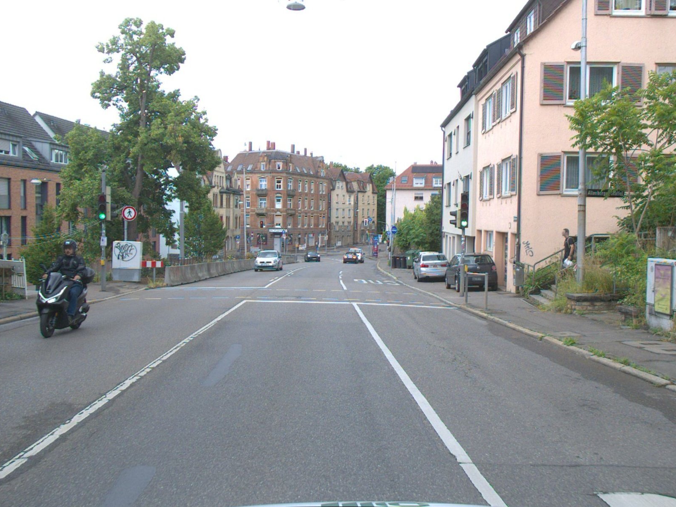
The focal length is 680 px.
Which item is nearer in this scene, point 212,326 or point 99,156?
point 212,326

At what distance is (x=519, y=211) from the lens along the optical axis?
944 inches

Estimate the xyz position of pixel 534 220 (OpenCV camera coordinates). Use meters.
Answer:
(6.83, -1.10, 23.70)

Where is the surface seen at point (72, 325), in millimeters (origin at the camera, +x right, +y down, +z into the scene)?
(-5112, 1328, 13181)

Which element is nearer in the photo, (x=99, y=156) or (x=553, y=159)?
(x=553, y=159)

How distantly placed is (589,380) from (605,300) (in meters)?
8.87

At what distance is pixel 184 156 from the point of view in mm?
36684

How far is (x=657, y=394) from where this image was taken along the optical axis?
809 cm

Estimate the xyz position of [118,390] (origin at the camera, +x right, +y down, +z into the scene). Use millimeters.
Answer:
(-2442, 1455, 7612)

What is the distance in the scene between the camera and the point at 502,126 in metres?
27.5

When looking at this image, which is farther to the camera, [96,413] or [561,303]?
[561,303]

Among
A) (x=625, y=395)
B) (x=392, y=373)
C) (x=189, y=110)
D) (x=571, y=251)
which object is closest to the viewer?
(x=625, y=395)

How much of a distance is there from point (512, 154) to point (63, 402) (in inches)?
838

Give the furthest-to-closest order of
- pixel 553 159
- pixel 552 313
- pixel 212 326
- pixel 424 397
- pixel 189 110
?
pixel 189 110 → pixel 553 159 → pixel 552 313 → pixel 212 326 → pixel 424 397

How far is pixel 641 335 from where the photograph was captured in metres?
12.9

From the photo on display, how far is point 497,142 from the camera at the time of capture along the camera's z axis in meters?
28.6

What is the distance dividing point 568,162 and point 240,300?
1210cm

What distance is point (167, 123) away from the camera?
3679 cm

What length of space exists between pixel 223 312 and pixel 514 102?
14.2 meters

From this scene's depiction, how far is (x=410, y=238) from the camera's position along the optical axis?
1911 inches

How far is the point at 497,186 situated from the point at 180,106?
1718 centimetres

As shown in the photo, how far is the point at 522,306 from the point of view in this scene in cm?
2087

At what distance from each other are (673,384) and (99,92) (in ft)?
112
